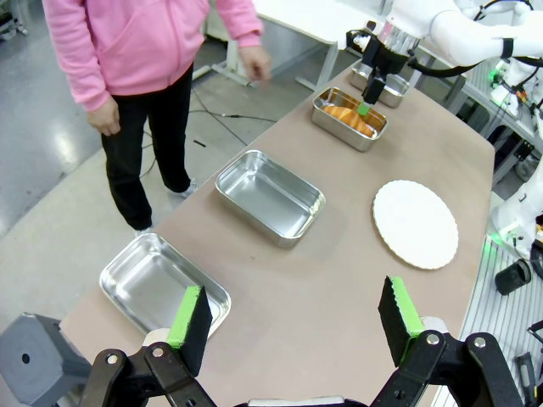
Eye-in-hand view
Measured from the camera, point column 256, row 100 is 2.13m away.
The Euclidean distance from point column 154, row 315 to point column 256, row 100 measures 1.94m.
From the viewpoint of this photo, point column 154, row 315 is 0.44m away.
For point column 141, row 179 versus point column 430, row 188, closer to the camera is point column 430, row 188.
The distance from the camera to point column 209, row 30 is 2.35m.
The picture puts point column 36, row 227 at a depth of 1.34m.
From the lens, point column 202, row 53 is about 2.34m away.
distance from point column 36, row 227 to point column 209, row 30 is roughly 2.09m
